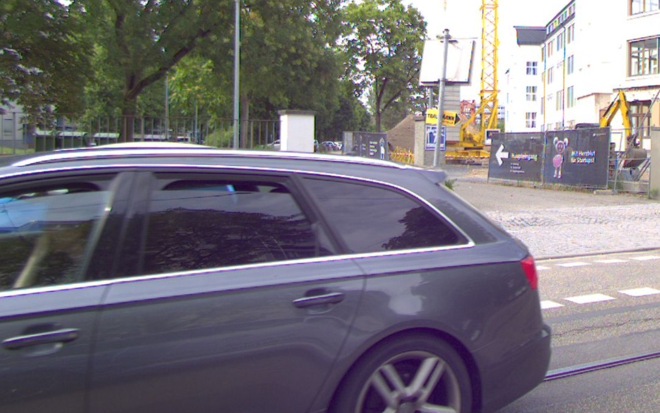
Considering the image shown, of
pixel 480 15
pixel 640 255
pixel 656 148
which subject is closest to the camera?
pixel 640 255

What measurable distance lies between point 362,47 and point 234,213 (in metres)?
41.6

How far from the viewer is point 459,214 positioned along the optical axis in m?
3.12

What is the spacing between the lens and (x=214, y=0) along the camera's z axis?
17.0 m

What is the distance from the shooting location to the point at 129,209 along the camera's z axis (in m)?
2.57

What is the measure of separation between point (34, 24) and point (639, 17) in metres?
37.6

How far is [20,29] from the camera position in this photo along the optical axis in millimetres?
16229

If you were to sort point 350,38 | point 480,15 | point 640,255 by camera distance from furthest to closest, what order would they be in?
1. point 350,38
2. point 480,15
3. point 640,255

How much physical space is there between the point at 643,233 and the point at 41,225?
10.1 meters

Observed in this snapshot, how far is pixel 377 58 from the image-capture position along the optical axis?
41.6m

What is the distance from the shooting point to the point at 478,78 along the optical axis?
1630 inches

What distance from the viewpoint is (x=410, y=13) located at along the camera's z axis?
42483mm

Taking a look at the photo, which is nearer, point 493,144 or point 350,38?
point 493,144

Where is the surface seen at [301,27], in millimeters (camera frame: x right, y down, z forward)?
(-794, -4976, 18479)

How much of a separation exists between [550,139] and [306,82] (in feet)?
27.7

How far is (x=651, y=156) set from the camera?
16.5 m

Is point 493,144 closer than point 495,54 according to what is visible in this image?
Yes

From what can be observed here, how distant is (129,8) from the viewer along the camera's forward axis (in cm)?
1770

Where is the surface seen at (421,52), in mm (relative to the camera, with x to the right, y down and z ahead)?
(1390, -2258, 9528)

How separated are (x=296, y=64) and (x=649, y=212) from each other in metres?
10.4

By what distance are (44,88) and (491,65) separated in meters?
29.5

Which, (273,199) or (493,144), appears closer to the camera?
(273,199)

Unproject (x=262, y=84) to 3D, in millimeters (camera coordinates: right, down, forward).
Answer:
(-2697, -4830, 26607)
